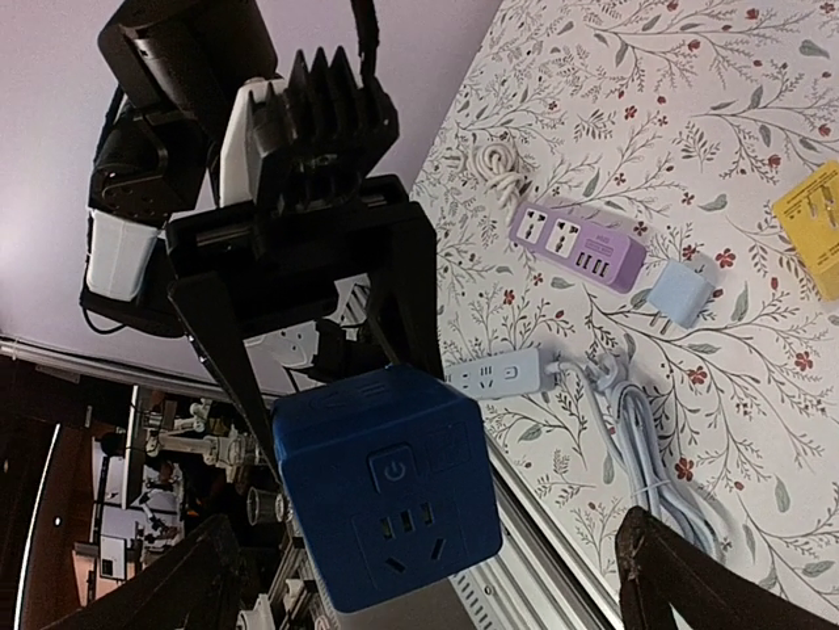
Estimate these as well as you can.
> Mirror the photo across its vertical centre line. From the purple power strip, which way is the dark blue cube plug adapter now, left or right?
[1] left [2] right
[2] right
> A person stands opposite the camera, facing it. Is 'reach right from the dark blue cube plug adapter' the right advice for getting the purple power strip?
[1] yes [2] no
[2] no
> Would an on-camera flash light the dark blue cube plug adapter more strongly than the purple power strip?
[1] yes [2] no
[1] yes
> In a depth visualization where nearer surfaces are drawn brighter, which would appear brighter, the purple power strip or the dark blue cube plug adapter?
[1] the purple power strip [2] the dark blue cube plug adapter
[2] the dark blue cube plug adapter
